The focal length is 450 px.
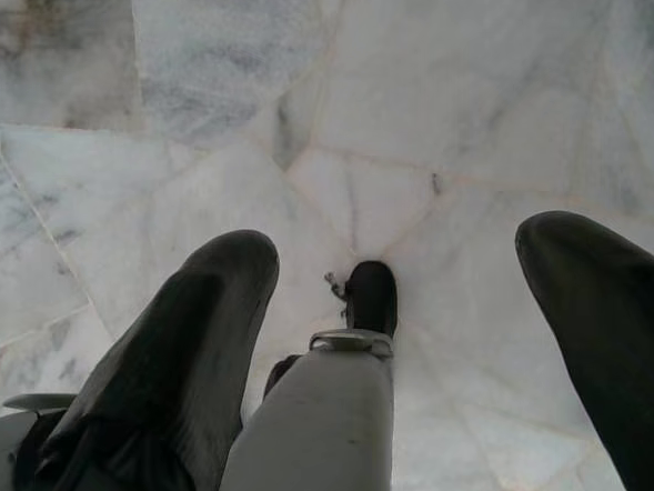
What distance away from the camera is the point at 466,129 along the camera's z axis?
636 millimetres

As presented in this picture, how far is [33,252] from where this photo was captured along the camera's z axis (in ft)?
2.445

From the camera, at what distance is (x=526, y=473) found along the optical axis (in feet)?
2.041

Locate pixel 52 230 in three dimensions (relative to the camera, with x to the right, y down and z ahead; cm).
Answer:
(-45.1, -2.5, 74.1)

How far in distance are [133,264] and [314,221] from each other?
29.9 cm

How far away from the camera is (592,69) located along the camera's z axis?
0.623 meters

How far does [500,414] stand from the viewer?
0.628 m

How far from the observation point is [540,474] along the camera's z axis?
62.0cm

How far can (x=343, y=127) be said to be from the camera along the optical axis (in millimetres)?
661

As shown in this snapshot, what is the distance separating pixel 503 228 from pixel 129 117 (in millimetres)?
603

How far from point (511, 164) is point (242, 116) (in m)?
0.406

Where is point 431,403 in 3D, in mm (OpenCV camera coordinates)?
(150, 228, 642)

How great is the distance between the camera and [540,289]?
0.091 meters

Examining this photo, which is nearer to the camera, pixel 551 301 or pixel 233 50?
pixel 551 301

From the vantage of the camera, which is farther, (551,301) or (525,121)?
(525,121)

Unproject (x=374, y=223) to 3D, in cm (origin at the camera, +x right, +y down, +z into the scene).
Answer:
(7.0, -3.1, 65.5)

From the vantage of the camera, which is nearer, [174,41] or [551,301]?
[551,301]

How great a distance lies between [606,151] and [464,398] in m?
0.403

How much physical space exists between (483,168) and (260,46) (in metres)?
0.383

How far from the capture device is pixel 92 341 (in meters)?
0.721

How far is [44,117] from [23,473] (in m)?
0.622
